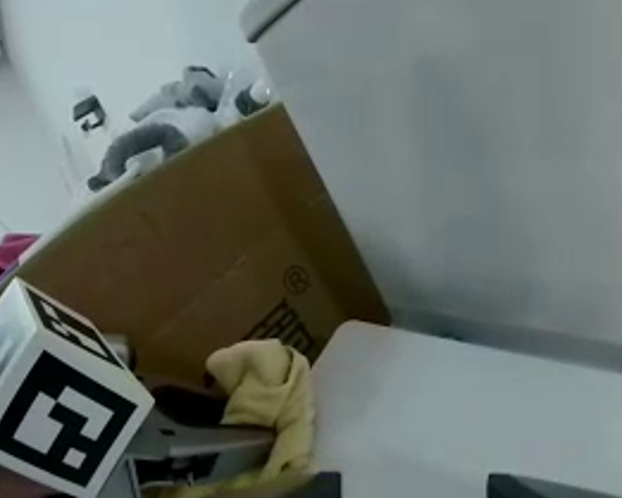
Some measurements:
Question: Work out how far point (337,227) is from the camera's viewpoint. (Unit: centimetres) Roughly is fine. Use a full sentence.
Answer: From where the picture was taken, point (337,227) is about 48 centimeters away.

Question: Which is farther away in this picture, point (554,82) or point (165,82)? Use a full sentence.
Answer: Of point (554,82) and point (165,82), the more remote from the camera is point (165,82).

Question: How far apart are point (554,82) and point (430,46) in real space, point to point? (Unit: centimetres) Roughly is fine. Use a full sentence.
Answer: distance from point (554,82) to point (430,46) is roughly 7 centimeters

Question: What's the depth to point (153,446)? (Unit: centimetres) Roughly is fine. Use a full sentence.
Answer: Point (153,446) lies at roughly 18 centimeters from the camera.

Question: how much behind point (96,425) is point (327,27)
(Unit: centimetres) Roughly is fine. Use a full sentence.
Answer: The difference in camera distance, point (327,27) minus point (96,425), is 7 centimeters.

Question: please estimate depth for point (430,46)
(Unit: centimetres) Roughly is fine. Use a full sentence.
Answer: Point (430,46) sits 18 centimeters from the camera.

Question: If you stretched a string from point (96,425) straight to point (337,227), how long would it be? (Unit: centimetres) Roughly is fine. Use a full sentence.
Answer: The straight-line distance between point (96,425) and point (337,227) is 37 centimeters.

